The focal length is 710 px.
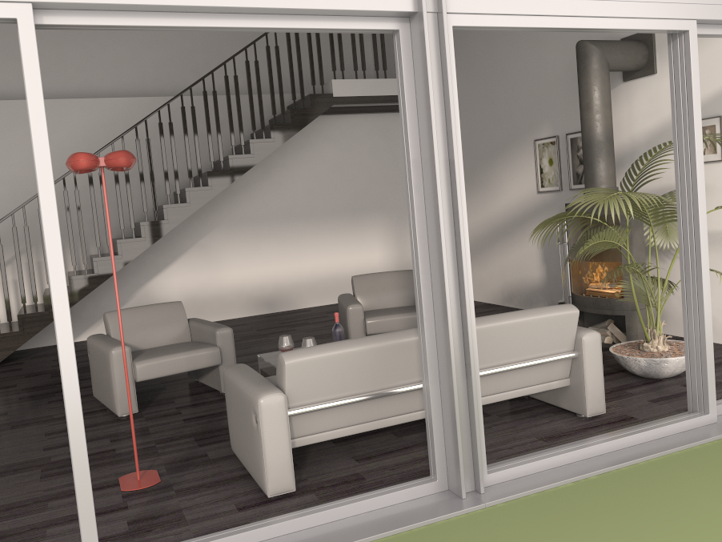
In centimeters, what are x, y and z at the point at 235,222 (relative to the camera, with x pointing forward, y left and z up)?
(963, 170, 66)

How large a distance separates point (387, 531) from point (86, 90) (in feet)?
28.1

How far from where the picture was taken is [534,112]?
25.1 ft

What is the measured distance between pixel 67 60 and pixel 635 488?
29.9ft

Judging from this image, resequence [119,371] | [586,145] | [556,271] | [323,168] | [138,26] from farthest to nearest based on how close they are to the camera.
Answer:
[323,168]
[556,271]
[586,145]
[119,371]
[138,26]

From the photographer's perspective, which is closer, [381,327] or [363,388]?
[363,388]

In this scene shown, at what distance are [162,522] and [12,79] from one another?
797 cm

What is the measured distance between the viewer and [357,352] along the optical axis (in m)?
3.60

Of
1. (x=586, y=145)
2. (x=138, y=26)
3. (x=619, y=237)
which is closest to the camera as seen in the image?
(x=138, y=26)

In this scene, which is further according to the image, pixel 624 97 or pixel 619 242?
pixel 624 97

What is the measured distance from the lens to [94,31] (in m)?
9.75

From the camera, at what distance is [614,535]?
2.83 metres

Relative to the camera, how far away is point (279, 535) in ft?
10.1

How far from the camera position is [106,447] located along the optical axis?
4576mm

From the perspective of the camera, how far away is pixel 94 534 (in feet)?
8.88

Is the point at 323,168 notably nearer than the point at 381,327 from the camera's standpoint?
No

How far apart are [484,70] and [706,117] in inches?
130

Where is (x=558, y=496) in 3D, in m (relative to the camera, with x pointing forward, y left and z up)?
(3.24, -0.90, -1.03)

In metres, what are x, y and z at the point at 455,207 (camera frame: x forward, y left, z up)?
(3.19, -0.43, 0.29)

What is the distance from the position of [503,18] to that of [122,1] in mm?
1683

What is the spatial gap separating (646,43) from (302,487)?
4799mm

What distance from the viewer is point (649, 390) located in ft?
15.4

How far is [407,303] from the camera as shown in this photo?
6.84 meters
